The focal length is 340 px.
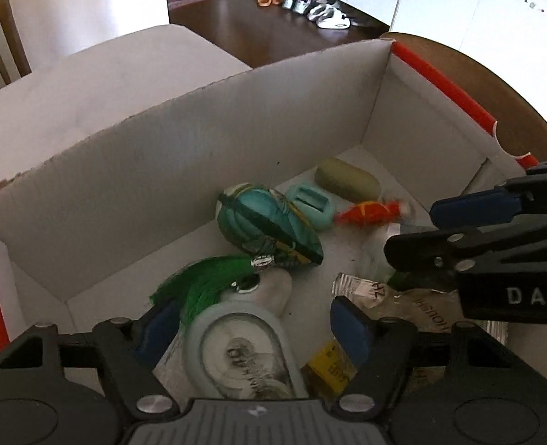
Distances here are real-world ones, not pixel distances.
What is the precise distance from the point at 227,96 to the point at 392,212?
130 millimetres

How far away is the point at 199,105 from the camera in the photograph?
0.16m

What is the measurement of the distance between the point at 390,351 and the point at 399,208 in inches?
6.18

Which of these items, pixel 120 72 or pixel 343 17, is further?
pixel 343 17

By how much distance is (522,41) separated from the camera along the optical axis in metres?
1.09

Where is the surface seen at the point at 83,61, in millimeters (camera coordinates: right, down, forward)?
(-234, -201, 349)

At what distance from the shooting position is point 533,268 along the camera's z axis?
0.07 metres

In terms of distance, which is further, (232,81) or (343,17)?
(343,17)

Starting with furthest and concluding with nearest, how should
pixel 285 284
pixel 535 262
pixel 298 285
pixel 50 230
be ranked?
pixel 298 285 → pixel 285 284 → pixel 50 230 → pixel 535 262

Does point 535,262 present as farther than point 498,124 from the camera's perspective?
No

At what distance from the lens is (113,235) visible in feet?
0.61

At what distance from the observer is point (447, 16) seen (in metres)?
1.32

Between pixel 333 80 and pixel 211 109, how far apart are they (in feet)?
0.28

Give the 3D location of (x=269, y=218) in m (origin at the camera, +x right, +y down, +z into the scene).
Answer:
(-0.002, -0.002, 0.172)

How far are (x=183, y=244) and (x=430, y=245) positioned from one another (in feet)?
0.52

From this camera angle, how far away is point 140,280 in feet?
0.70

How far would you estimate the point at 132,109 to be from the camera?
0.998ft

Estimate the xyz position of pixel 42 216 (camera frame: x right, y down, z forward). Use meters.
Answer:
(-0.113, -0.003, 0.141)

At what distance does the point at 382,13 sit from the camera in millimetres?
1613

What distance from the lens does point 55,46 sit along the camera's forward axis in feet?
2.77

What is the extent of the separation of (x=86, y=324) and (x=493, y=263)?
0.22m

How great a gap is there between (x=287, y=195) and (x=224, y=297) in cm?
9.6

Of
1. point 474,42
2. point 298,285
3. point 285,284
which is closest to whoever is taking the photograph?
point 285,284
